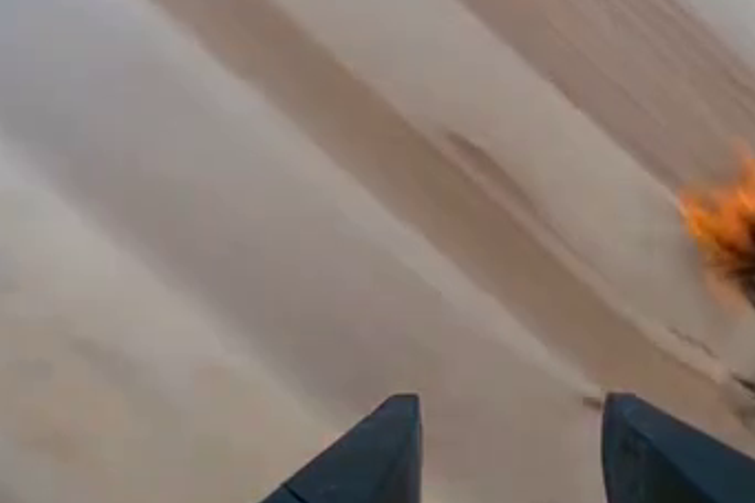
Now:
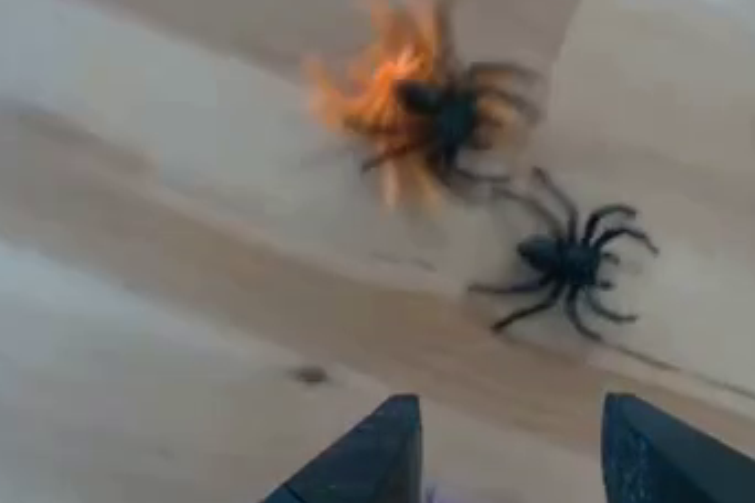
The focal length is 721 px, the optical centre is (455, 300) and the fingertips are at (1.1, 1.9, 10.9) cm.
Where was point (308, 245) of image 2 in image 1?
[628, 303]
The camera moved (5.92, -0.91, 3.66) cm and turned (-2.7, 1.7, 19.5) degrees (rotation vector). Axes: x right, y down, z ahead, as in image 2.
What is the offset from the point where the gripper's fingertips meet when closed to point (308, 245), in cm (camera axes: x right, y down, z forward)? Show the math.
Same point in image 1: (628, 303)
Lens distortion: small
Corrected for the turn = (628, 303) rotated by (2.7, -1.7, -19.5) degrees = (592, 216)
Disparity in x = 592 - 308 = 284 px
Pixels from centre = 592 - 455 = 137 px
Depth = (focal length * move right - pixels from centre * move ahead) / disparity = (721 * 5.92 - 137 * 3.66) / 284 = (4268.32 - 501.42) / 284 = 3766.9 / 284 = 13.3 cm
Right of the camera = (x - centre x) * depth / focal length = (308 - 455) * 13.3 / 721 = -2.7 cm
Down from the camera = (y - centre y) * depth / focal length = (245 - 300) * 13.3 / 721 = -1.0 cm
Offset = (right, down, depth) - fingertips = (-2.7, -1.0, 13.3) - (1.1, 1.9, 10.9) = (-3.8, -2.9, 2.4) cm
Between the fingers? no
